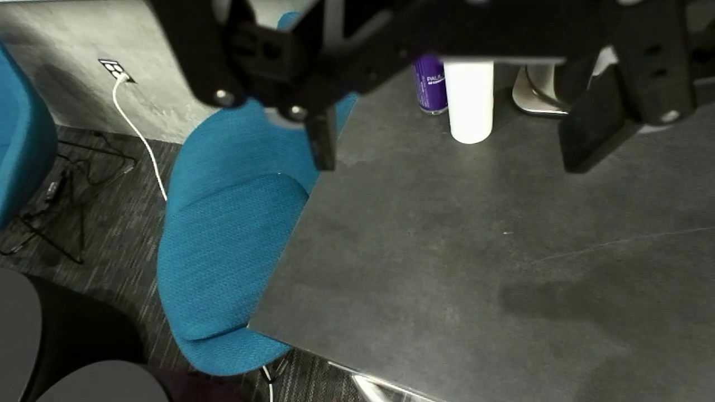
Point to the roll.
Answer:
[471, 106]

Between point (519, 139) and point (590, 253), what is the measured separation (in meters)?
0.16

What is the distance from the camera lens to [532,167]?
0.47m

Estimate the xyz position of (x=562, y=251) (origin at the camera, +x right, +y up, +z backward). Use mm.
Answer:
(206, -50, -419)

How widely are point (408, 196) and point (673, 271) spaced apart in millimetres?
271

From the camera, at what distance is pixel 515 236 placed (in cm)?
43.9

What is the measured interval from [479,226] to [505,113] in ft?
0.53

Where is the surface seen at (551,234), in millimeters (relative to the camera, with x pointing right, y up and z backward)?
(200, -33, -430)

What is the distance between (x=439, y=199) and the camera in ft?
1.59

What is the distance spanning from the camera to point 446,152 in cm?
51.3

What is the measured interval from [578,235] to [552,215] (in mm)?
32

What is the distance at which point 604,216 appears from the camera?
1.390 ft

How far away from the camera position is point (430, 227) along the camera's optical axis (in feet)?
1.55

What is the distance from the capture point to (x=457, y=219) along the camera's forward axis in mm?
468

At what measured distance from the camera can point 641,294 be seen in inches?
15.04
